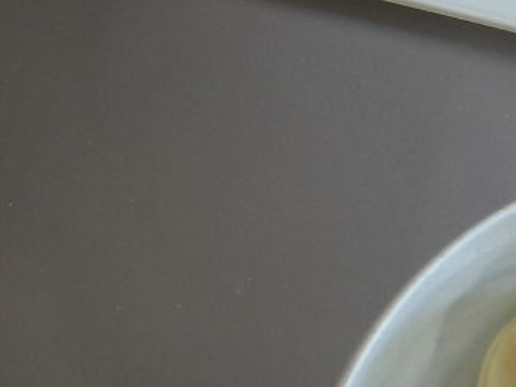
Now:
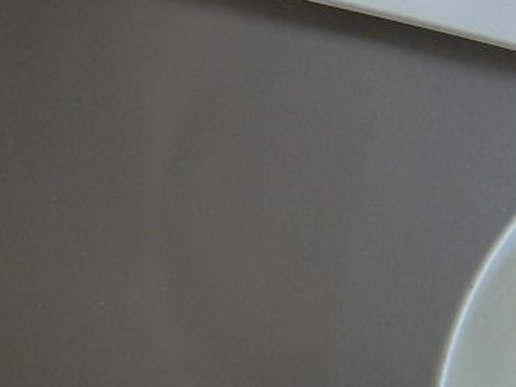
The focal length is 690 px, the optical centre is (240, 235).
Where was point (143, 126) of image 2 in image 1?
[220, 127]
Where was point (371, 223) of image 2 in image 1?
[442, 224]
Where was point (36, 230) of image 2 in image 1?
[117, 230]
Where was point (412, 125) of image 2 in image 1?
[485, 126]
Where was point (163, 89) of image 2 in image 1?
[241, 90]
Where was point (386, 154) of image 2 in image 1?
[458, 156]
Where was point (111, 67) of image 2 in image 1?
[190, 67]
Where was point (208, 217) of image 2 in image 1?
[283, 218]
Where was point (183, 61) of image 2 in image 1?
[260, 61]
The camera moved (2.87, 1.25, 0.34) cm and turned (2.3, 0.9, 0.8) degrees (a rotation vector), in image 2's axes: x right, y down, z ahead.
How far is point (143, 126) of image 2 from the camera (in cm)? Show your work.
Same point in image 1: (220, 127)
Lens distortion: small
With the camera's turn undone = (220, 127) rotated by (-2.3, -0.9, -0.8) degrees = (208, 156)
Parallax in x = 208 - 143 = 65 px
Pixels from centre = 208 - 240 = -32 px
Depth = (focal length · move right - pixels from centre · move ahead) / parallax = (690 · 2.87 - (-32) · 0.34) / 65 = (1980.3 - (-10.88)) / 65 = 1991.18 / 65 = 30.6 cm
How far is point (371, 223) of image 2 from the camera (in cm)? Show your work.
Same point in image 1: (442, 224)
Lens distortion: small
With the camera's turn undone = (442, 224) rotated by (-2.3, -0.9, -0.8) degrees = (430, 249)
Parallax in x = 430 - 371 = 59 px
Pixels from centre = 430 - 240 = 190 px
Depth = (focal length · move right - pixels from centre · move ahead) / parallax = (690 · 2.87 - 190 · 0.34) / 59 = (1980.3 - 64.6) / 59 = 1915.7 / 59 = 32.5 cm
